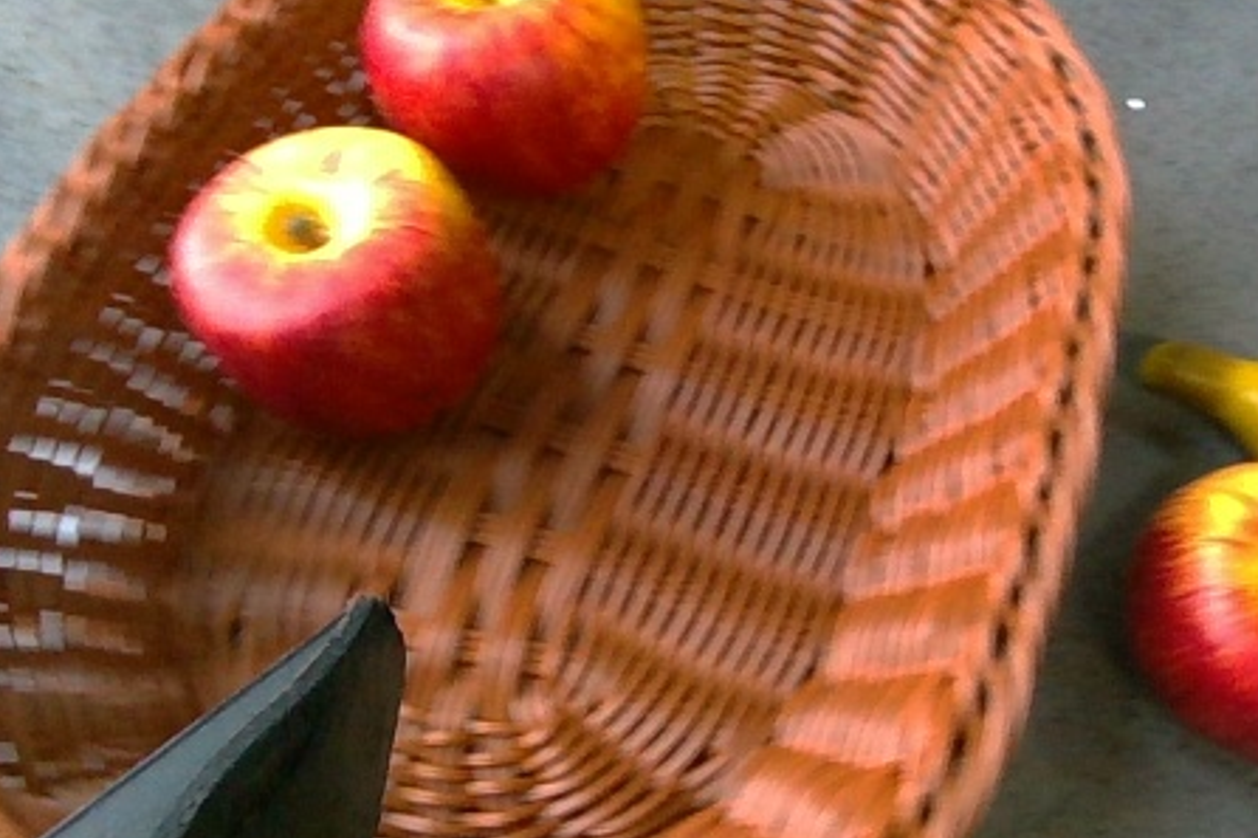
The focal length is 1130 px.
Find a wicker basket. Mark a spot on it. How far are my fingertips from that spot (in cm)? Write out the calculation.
Where the fingertips would meet: at (844, 637), depth ~ 10.2 cm
Wicker basket: at (720, 568), depth ~ 28.2 cm
Forward = object depth - fingertip depth = 28.2 - 10.2 = 18.0 cm
Right of the fingertips ~ -1.5 cm
Down from the fingertips ~ 2.1 cm
Straight-line distance = sqrt(forward**2 + right**2 + down**2) = sqrt(18.0**2 + (-1.5)**2 + 2.1**2) = 18.2 cm
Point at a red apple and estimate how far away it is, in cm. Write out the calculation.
Position in the image: (331, 260)
Edge pixels: (240, 157), (446, 404)
Apparent size = sqrt((446 - 240)**2 + (404 - 157)**2) = 322 px
Actual size ~ 7.3 cm
Depth = focal length * actual size / apparent size = 1130 * 7.3 / 322 = 25.6 cm
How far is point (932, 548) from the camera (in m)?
0.26
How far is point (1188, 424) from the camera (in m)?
0.34
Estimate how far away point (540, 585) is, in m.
0.27
